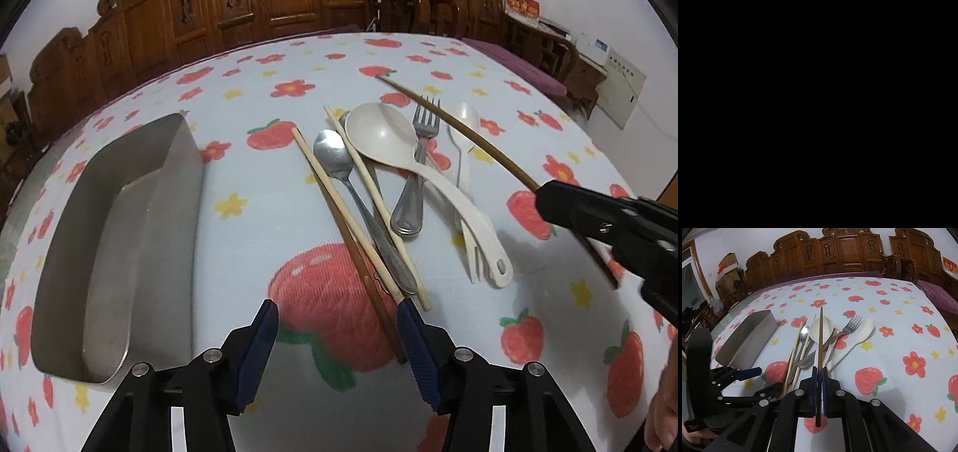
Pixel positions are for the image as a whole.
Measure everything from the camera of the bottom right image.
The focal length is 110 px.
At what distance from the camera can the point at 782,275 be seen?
4.295 feet

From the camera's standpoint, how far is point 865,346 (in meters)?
0.210

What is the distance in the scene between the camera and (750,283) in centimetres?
154.1

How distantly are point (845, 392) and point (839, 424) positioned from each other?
91mm

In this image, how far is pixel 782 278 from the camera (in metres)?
1.330

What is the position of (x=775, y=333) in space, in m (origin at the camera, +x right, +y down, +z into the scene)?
(-0.127, -0.020, 0.311)

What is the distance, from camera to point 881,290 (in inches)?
14.47

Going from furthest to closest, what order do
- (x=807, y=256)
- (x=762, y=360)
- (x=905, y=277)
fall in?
(x=807, y=256)
(x=905, y=277)
(x=762, y=360)

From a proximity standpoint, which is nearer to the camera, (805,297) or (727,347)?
(727,347)

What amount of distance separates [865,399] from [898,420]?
108mm

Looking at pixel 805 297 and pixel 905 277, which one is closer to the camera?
pixel 805 297

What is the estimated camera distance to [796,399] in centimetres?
7.0

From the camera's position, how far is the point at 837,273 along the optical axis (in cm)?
107.2

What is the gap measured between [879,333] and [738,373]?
29.0 cm

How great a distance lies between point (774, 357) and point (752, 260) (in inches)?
77.70

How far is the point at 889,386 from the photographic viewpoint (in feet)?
0.471

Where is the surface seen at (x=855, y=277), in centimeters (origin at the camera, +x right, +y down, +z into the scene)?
(19.0, -33.7, 52.7)

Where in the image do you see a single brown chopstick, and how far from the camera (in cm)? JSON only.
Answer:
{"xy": [820, 336], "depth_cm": 17.5}
